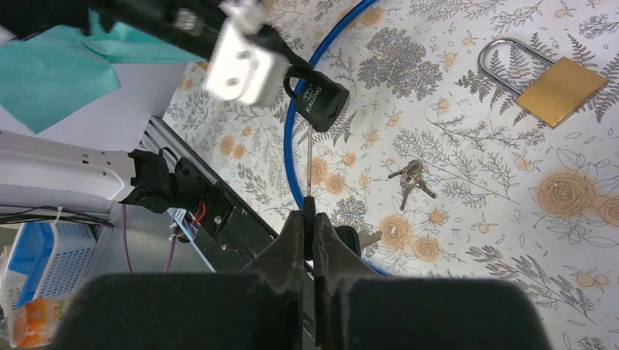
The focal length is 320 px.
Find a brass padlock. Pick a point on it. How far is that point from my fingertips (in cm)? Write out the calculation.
Where the fingertips would meet: pixel (310, 217), depth ≈ 14.9 cm
Brass padlock: pixel (566, 85), depth ≈ 29.6 cm
Forward = object depth − fingertip depth = 29.6 − 14.9 = 14.7 cm
Right of the fingertips ≈ 24.1 cm
Down from the fingertips ≈ -10.6 cm
Total distance = √(forward² + right² + down²) = √(14.7² + 24.1² + (-10.6)²) = 30.2 cm
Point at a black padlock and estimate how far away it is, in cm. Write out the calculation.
Position in the image: (321, 98)
Opposite edges: (301, 114), (326, 76)
Size in pixels = √((326 − 301)² + (114 − 76)²) = 45 px
Actual size ≈ 4.9 cm
Depth = focal length × actual size / size in pixels = 320 × 4.9 / 45 = 34.8 cm
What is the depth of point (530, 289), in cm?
29.7
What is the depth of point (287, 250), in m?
0.094
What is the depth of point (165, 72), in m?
0.752
